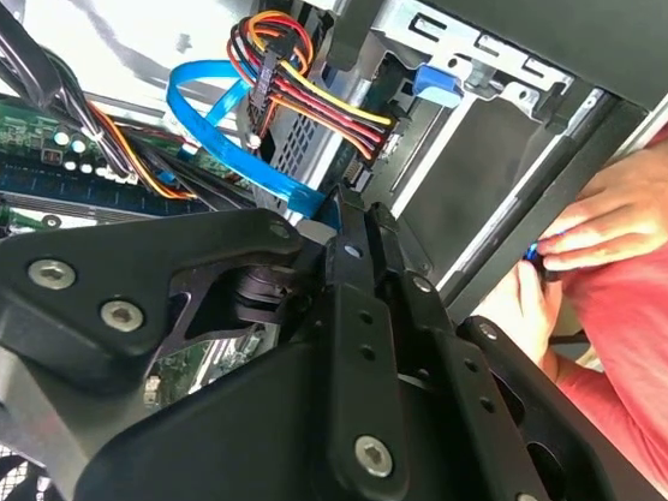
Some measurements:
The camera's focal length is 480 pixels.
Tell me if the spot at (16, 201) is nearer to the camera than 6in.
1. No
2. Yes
1
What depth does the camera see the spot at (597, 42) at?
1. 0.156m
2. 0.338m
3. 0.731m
1
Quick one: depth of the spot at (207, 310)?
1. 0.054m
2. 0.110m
2
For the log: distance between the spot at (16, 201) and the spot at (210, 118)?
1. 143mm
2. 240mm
1
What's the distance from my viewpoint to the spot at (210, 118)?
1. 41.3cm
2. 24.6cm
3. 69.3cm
2
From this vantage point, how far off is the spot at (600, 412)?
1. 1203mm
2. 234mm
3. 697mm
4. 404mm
3
